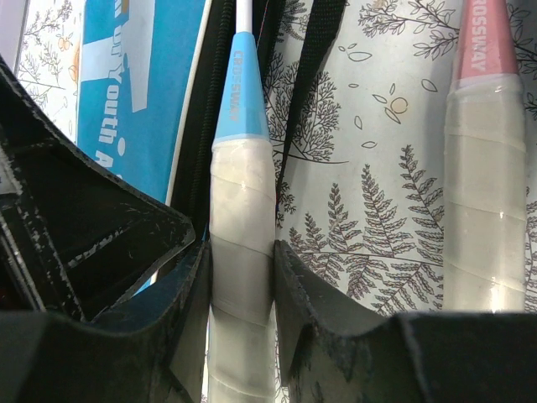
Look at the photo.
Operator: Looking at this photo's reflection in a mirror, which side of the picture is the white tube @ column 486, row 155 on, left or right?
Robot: Left.
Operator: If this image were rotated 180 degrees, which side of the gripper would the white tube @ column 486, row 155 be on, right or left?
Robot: Left.
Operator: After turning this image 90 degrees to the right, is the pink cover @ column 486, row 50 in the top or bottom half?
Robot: Bottom.
